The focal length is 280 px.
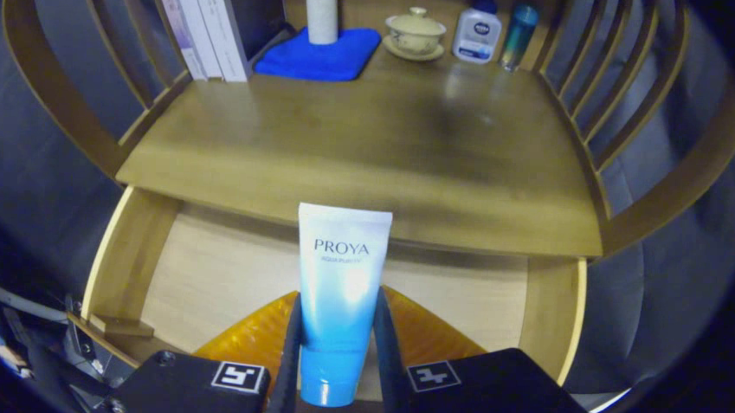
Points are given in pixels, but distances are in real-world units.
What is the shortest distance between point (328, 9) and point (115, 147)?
342mm

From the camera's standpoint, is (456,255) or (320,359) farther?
(456,255)

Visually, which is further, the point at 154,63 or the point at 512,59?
the point at 512,59

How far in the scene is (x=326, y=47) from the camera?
1.077 ft

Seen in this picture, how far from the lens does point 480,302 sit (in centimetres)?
29.5

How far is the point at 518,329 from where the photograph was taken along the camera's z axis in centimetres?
27.4

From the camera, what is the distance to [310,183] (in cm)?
22.9

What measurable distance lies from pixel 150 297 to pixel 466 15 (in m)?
0.608

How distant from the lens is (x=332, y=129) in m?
0.262

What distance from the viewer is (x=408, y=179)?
0.235 m

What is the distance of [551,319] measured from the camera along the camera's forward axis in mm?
228

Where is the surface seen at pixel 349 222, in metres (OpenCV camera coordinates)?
(-0.008, 0.008, 0.120)

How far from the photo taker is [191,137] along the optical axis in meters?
0.253

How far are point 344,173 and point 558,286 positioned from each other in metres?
0.268

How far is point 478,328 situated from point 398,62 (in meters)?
0.404

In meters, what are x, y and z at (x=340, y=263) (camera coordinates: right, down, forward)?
(-0.012, 0.029, 0.122)

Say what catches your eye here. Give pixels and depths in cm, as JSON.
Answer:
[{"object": "blue tube", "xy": [340, 300], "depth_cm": 12.4}, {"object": "tabletop", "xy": [371, 153], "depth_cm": 24.8}, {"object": "wooden cabinet", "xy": [565, 153], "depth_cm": 26.0}, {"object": "open drawer", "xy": [215, 274], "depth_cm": 29.5}, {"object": "lidded teacup", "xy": [415, 31], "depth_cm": 28.0}, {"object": "blue cloth", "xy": [319, 61], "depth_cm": 30.1}]

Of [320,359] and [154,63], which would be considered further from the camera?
[154,63]
